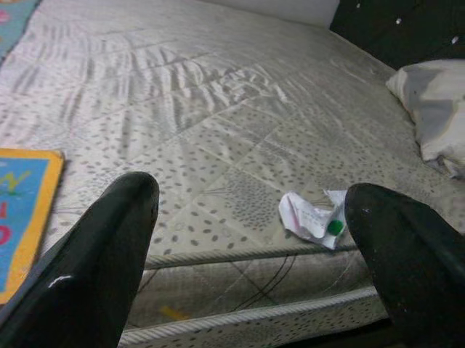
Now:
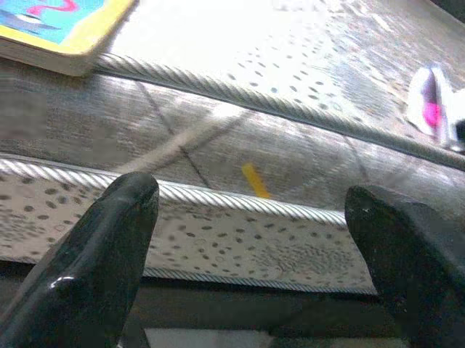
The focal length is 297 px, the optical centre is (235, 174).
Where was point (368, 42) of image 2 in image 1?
[265, 130]
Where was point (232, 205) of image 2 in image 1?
[159, 336]
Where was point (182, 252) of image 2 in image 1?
out of view
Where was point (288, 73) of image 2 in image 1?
[187, 213]
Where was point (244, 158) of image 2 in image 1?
[158, 304]
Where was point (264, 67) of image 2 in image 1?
[166, 216]
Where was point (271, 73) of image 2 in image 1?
[172, 221]
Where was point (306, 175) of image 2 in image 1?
[209, 298]
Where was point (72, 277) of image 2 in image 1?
on the gripper
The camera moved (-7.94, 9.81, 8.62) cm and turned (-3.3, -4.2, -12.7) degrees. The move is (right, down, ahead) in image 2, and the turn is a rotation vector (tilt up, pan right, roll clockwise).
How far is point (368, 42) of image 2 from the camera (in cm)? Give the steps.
Match in image 1: (265, 130)
Lens distortion: small
Corrected for the turn = (265, 130) rotated by (3.3, 4.2, 12.7) degrees = (299, 122)
Disparity in y = 122 − 42 = 80 px
Pixels from centre = 122 − 174 = -52 px
Depth = (focal length × move down − pixels from centre × move ahead) ÷ disparity = (297 × 9.81 − (-52) × 8.62) ÷ 80 = (2913.57 − (-448.24)) ÷ 80 = 3361.81 ÷ 80 = 42.0 cm
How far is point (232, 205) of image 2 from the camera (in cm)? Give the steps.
Match in image 1: (159, 336)
Lens distortion: small
Corrected for the turn = (159, 336) rotated by (3.3, 4.2, 12.7) degrees = (153, 295)
Disparity in y = 295 − 205 = 90 px
Pixels from centre = 295 − 174 = 121 px
Depth = (focal length × move down − pixels from centre × move ahead) ÷ disparity = (297 × 9.81 − 121 × 8.62) ÷ 90 = (2913.57 − 1043.02) ÷ 90 = 1870.55 ÷ 90 = 20.8 cm
